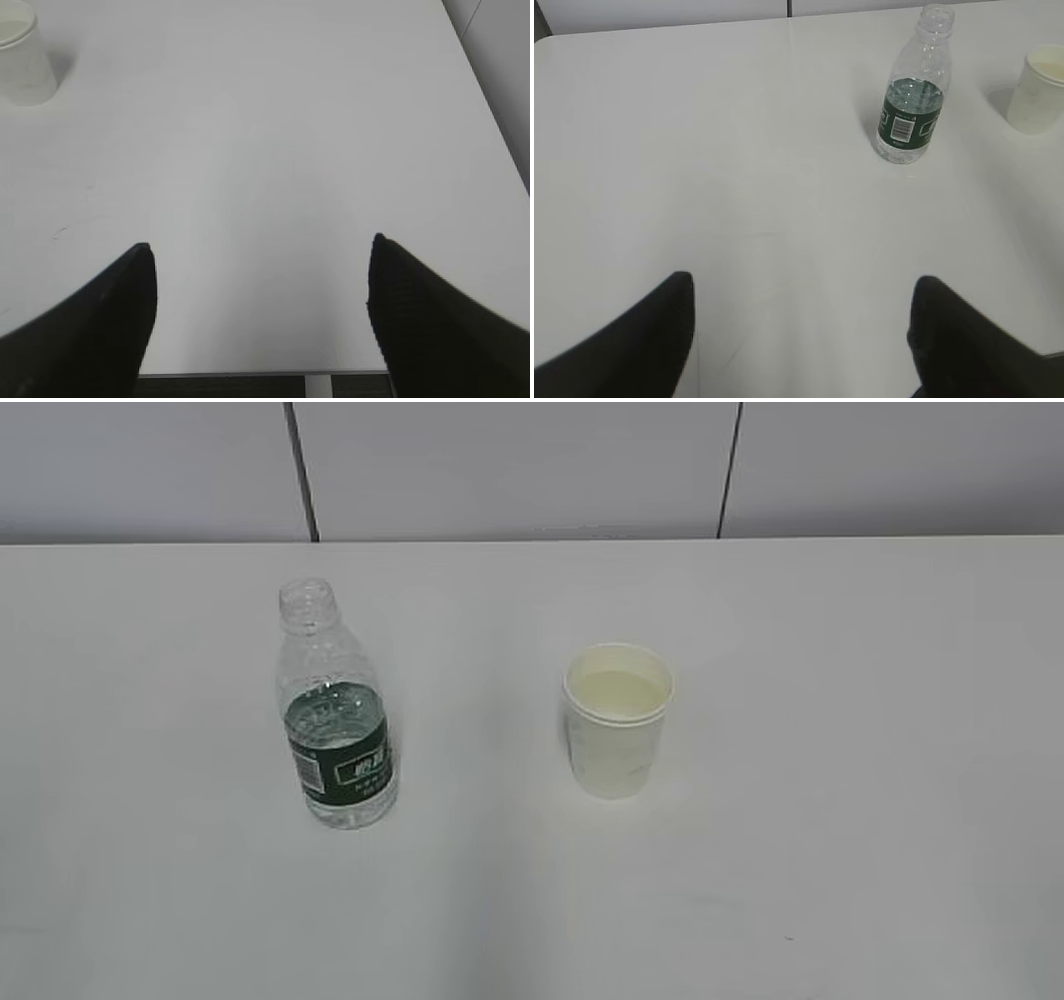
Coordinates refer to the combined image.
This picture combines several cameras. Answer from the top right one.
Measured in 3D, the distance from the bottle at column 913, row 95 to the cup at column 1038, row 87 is 16.3 cm.
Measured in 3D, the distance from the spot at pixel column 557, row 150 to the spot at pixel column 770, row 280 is 31.5 cm.
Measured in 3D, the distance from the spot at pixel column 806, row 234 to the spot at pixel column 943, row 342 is 30.7 cm.
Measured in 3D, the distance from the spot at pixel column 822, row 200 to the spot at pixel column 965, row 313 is 33.6 cm.
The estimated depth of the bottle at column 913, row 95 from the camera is 39.3 cm.
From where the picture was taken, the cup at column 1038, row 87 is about 44.9 cm away.
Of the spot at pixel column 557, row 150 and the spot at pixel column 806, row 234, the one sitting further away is the spot at pixel column 557, row 150.
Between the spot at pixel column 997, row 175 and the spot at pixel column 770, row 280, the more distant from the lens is the spot at pixel column 997, row 175.
